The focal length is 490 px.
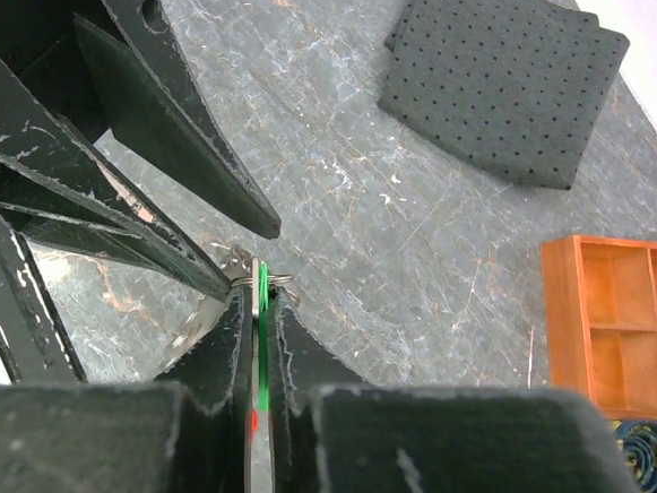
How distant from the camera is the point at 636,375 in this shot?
54.3 cm

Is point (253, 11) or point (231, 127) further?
point (253, 11)

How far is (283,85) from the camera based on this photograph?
0.504 meters

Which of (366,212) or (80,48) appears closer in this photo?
(80,48)

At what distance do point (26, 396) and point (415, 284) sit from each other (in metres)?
0.486

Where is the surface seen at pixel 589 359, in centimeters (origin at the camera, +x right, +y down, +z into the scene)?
(24.2, 10.5, 49.1)

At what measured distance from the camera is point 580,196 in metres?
0.591

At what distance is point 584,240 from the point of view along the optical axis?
518 millimetres

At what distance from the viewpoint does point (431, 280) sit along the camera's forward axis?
0.511 metres

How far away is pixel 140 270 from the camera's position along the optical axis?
0.423 metres

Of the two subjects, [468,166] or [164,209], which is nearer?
[164,209]

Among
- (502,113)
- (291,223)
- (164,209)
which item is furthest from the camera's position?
(502,113)

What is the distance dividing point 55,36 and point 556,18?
62.0cm

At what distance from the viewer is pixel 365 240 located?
497 millimetres

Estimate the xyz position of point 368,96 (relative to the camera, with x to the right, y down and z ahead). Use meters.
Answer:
(0.041, -0.161, 0.532)

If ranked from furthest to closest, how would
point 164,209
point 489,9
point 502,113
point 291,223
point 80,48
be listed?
point 489,9, point 502,113, point 291,223, point 164,209, point 80,48

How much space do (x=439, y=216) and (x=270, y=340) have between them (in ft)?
1.476

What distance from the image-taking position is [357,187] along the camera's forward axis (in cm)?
50.6

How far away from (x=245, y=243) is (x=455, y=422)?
43.4cm

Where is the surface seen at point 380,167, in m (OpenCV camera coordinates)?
(0.052, -0.082, 0.519)

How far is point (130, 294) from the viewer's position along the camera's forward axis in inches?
16.39

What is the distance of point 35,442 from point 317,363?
0.061m

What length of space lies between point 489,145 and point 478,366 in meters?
0.228
